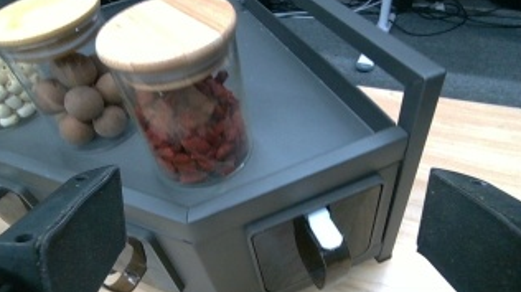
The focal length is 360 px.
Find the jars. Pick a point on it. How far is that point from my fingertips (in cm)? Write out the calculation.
Where the fingertips would meet: at (268, 180), depth ~ 11.2 cm
Jars: at (180, 84), depth ~ 15.3 cm
Ahead = object depth - fingertip depth = 15.3 - 11.2 = 4.1 cm
Right of the fingertips ~ -3.4 cm
Down from the fingertips ~ -3.8 cm
Straight-line distance = sqrt(ahead**2 + right**2 + down**2) = sqrt(4.1**2 + (-3.4)**2 + (-3.8)**2) = 6.5 cm
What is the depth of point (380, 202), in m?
0.209
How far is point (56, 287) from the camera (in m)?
0.065
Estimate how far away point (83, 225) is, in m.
0.075
